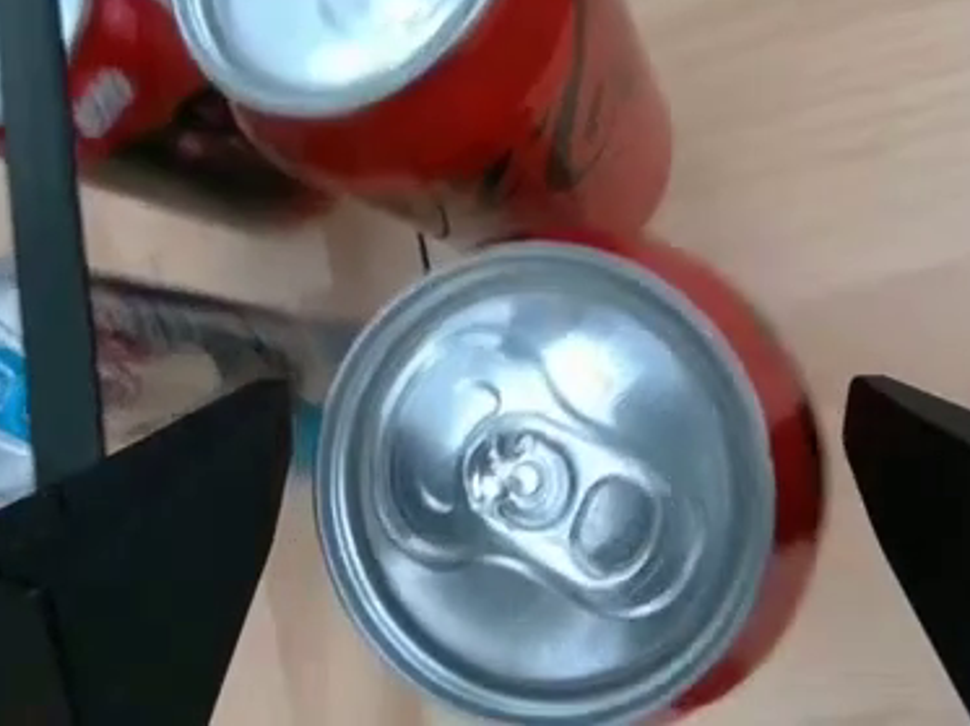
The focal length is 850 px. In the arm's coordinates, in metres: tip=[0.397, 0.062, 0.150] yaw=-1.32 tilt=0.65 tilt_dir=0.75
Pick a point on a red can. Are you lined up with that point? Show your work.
Red can: pixel (544, 480)
Going straight down, the gripper lands at: (578, 407)
Error right in the image: about -0.001 m
Error up in the image: about -0.009 m
Image right, in the arm's axes = (cos(yaw), sin(yaw)) = (cos(-1.32), sin(-1.32)) = (0.248, -0.969)
Image up, in the arm's axes = (-sin(yaw), cos(yaw)) = (0.969, 0.248)
Move = error right * image right + error up * image up = -0.001 * (0.248, -0.969) + (-0.009) * (0.969, 0.248) = (-0.009, -0.001) m
Target = tip + move = (0.397, 0.062) + (-0.009, -0.001) = (0.388, 0.061) m
Distance to move = sqrt((-0.009)^2 + (-0.001)^2) = 0.009 m
Lined up (within 0.02 m)? 0.009 < 0.02, so yes
